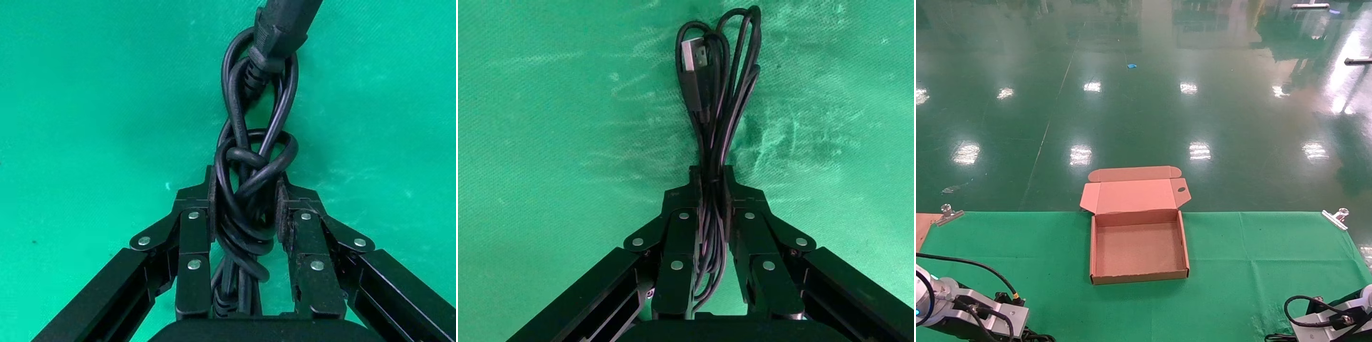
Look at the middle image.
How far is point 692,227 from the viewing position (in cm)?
10.6

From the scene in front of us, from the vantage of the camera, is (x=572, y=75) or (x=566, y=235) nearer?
(x=572, y=75)

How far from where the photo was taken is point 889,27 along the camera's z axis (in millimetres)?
147

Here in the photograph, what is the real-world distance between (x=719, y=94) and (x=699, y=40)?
0.084 ft

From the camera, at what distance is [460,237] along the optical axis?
15.8 cm

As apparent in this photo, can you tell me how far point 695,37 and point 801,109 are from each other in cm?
6.3

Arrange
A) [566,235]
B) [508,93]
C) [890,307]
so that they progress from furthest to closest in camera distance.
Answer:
[566,235]
[508,93]
[890,307]

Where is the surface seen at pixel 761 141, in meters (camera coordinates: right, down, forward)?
(0.039, -0.015, 0.158)

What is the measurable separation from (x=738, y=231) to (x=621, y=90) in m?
0.084

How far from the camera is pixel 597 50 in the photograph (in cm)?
13.8

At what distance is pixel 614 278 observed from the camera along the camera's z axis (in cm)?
8.5

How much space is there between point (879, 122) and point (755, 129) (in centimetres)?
6.8

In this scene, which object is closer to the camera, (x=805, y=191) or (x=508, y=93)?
(x=508, y=93)

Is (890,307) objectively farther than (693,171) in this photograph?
No

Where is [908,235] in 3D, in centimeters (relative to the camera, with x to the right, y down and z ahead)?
(13.8, 3.9, 18.7)

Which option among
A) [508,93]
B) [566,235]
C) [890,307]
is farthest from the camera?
[566,235]

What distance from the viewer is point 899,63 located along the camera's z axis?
153 mm

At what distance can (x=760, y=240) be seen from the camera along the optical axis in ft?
0.323

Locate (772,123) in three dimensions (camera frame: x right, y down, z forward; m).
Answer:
(0.044, -0.024, 0.156)

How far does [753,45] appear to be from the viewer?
0.137 meters

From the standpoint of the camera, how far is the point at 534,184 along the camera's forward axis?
15.4 centimetres

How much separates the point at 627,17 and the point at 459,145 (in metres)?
0.097

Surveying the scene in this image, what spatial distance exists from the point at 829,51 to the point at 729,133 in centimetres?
6.5
